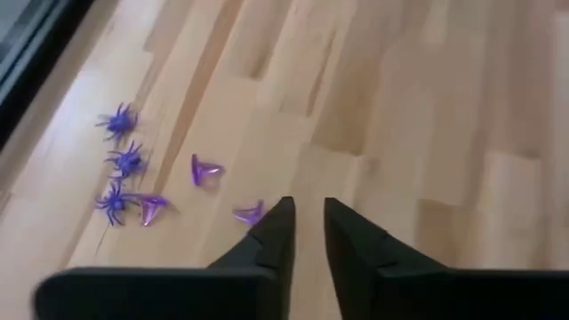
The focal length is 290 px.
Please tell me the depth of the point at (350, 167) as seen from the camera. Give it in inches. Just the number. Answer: 8.2
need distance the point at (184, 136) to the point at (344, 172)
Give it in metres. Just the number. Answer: 0.125
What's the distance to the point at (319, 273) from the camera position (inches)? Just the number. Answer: 7.4
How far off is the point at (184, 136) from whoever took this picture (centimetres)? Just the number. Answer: 22.3
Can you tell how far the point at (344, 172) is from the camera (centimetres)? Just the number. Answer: 20.9
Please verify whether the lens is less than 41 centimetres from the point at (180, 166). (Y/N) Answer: Y.
